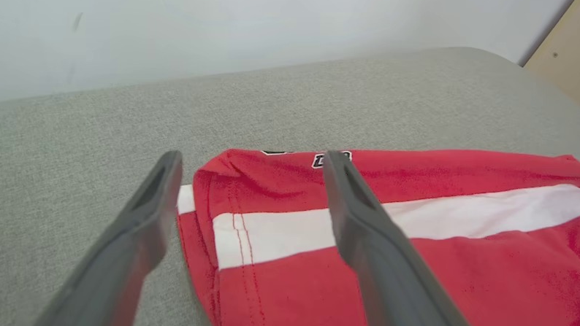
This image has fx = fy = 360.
<question>How far from the camera would you say the spot at pixel [36, 17] is (cm)? Answer in JSON.</question>
<answer>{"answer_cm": 28.6}</answer>
<question>Camera distance of the spot at pixel [81, 146] (cm)? Answer in JSON.</question>
<answer>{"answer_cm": 23.4}</answer>
<question>Length of the straight line joining the spot at pixel [485, 319] and the spot at pixel [81, 146] (cm)? Answer in JSON.</question>
<answer>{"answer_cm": 26.3}</answer>
